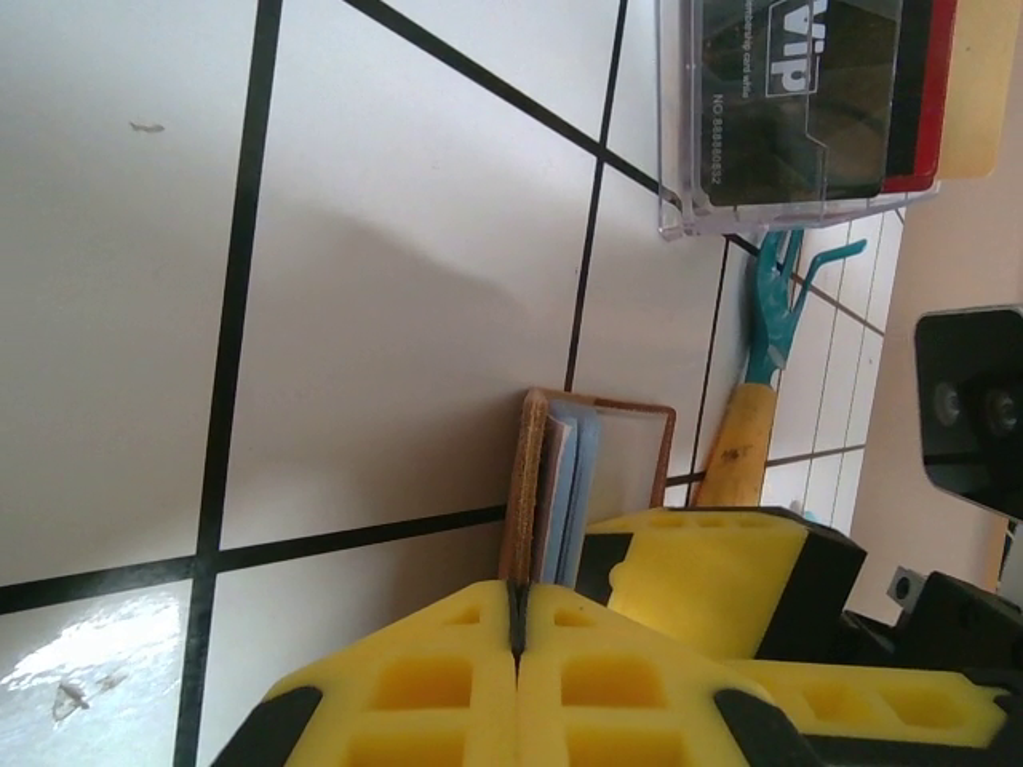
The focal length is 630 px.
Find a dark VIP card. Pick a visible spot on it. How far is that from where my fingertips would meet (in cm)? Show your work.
Where the fingertips would meet: pixel (518, 617), depth ≈ 9.4 cm
Dark VIP card: pixel (796, 72), depth ≈ 19.1 cm
Forward = object depth - fingertip depth = 19.1 - 9.4 = 9.7 cm
Right of the fingertips ≈ 8.6 cm
Down from the fingertips ≈ -13.0 cm
Distance = √(forward² + right² + down²) = √(9.7² + 8.6² + (-13.0)²) = 18.4 cm
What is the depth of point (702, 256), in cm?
23.7
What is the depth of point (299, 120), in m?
0.106
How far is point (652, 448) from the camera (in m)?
0.222
